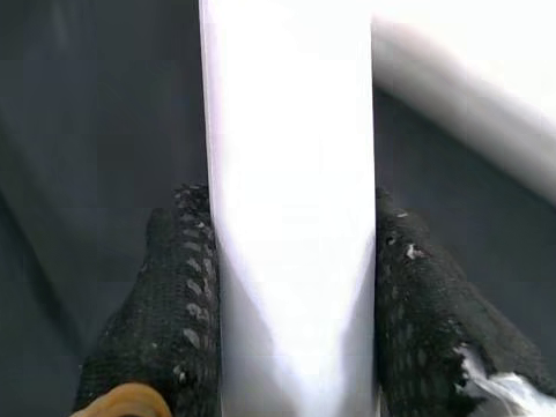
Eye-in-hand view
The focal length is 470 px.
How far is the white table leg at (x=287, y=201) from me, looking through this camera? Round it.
7 centimeters
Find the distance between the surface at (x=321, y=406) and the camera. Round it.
8 centimeters
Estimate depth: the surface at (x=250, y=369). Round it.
8 centimeters
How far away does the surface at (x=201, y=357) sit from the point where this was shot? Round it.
6 centimeters
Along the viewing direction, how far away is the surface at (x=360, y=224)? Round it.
8 centimeters
